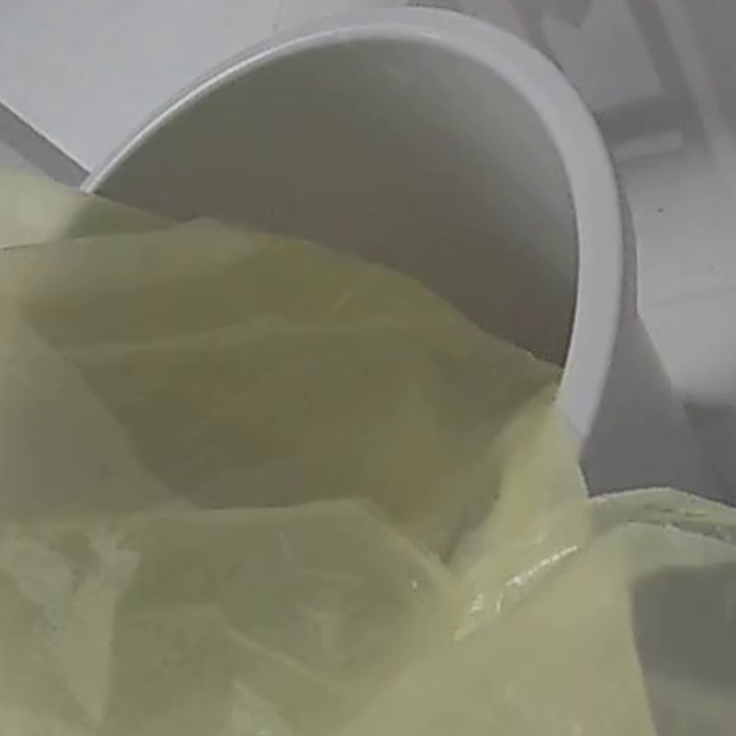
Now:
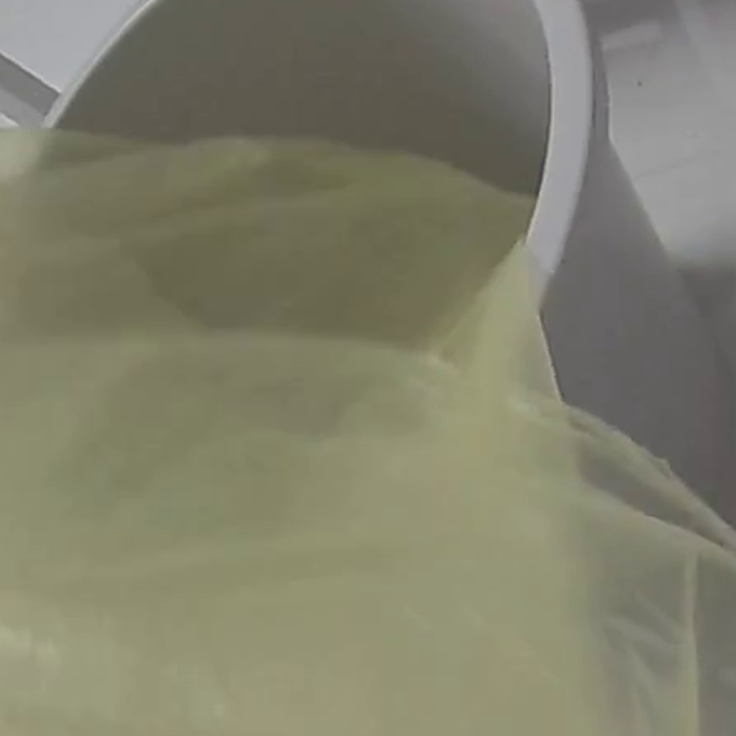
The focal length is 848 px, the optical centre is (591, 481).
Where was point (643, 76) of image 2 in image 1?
[666, 200]
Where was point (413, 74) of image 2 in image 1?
[435, 203]
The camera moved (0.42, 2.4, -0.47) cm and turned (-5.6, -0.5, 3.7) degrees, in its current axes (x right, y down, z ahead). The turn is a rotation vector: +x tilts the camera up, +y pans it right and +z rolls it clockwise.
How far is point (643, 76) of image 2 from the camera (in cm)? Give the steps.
Same point in image 1: (666, 200)
Lens distortion: too large to triangulate
Depth ~ 44.9 cm
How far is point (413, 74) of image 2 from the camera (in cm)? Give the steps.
Same point in image 1: (435, 203)
Lens distortion: too large to triangulate
Depth ~ 28.7 cm
